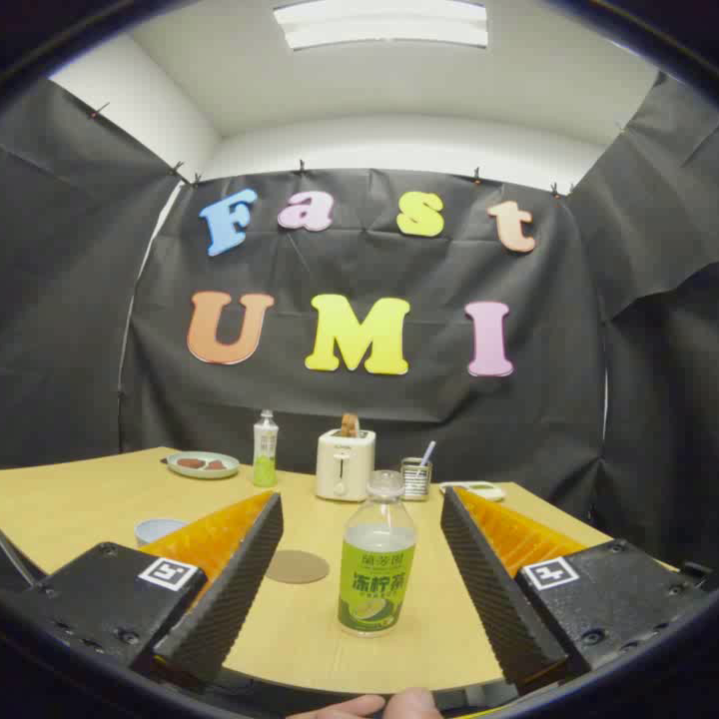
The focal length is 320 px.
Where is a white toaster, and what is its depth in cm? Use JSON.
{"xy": [346, 452], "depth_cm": 65.5}
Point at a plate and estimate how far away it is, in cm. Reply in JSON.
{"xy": [209, 457], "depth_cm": 80.3}
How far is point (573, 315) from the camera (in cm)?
91.8
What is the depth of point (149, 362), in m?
0.998
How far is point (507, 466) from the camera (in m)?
0.902
